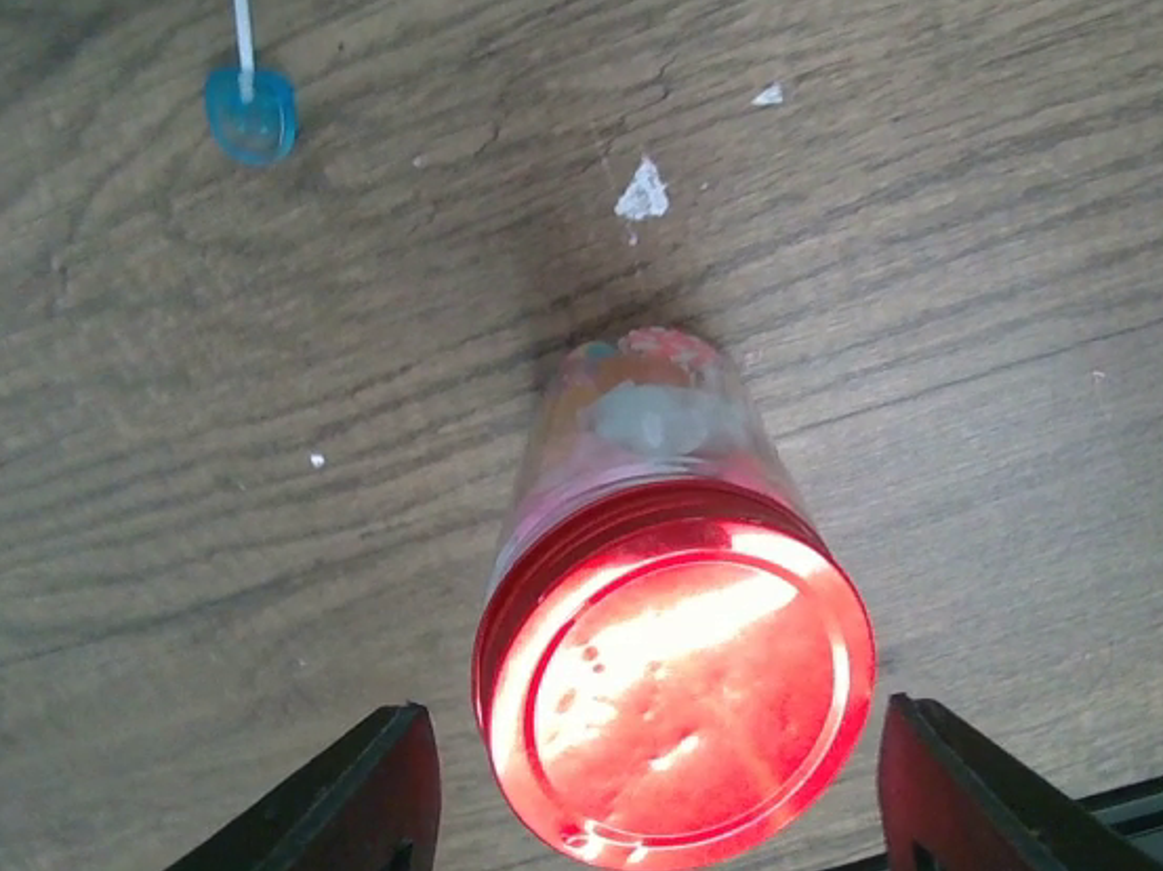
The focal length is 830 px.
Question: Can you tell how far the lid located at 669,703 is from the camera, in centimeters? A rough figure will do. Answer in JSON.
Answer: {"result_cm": 12}

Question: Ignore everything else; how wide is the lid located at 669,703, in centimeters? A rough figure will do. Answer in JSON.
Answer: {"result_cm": 6}

